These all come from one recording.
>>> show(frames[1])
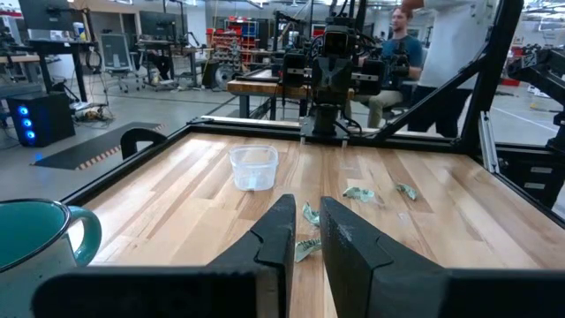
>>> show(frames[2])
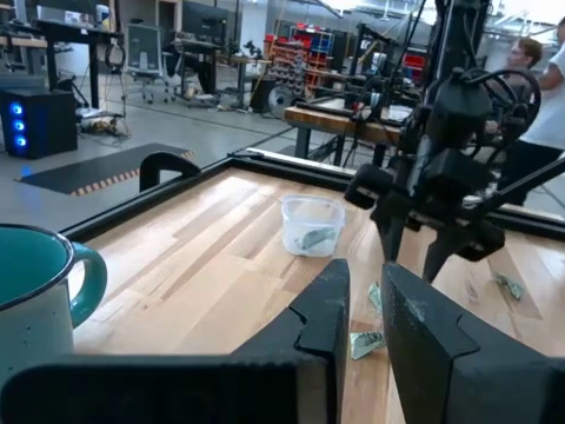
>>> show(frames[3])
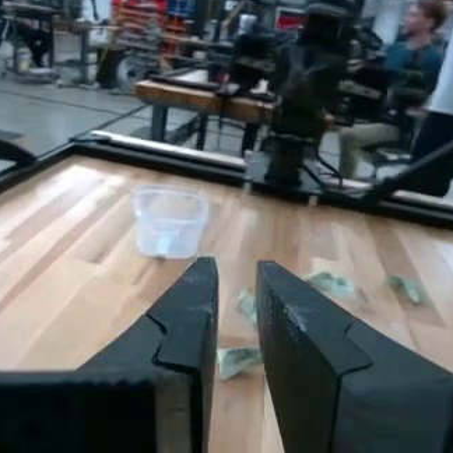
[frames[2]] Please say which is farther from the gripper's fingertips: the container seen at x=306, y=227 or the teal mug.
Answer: container
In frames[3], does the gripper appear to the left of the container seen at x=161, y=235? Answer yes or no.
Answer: No.
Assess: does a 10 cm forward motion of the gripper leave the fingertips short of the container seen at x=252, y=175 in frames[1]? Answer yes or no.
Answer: Yes.
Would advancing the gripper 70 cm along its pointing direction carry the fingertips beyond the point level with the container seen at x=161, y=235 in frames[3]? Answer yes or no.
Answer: Yes.
